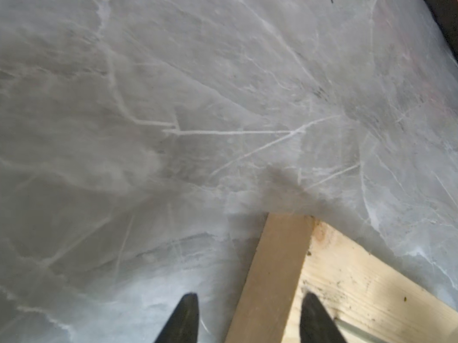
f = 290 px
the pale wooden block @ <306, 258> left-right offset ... 0.027 m right.
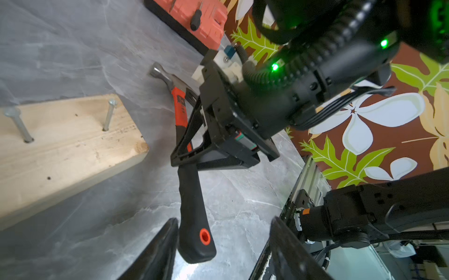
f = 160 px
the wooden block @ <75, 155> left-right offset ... 0.135 m left.
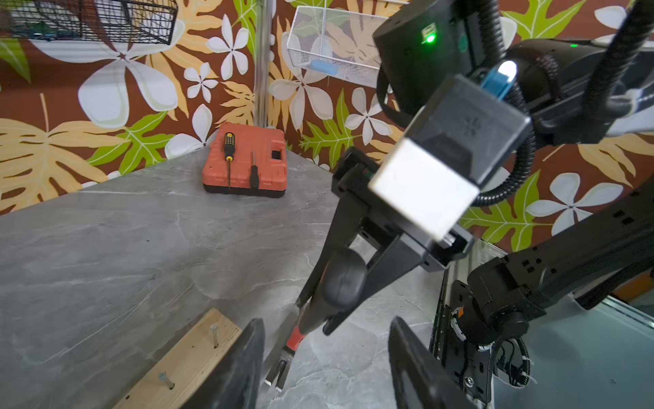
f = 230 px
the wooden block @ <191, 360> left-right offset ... 0.160 m left.
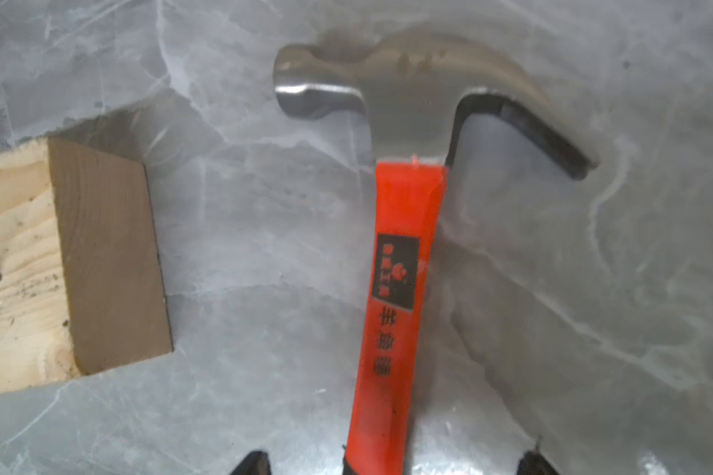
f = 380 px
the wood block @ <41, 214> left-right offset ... 0.120 m left.
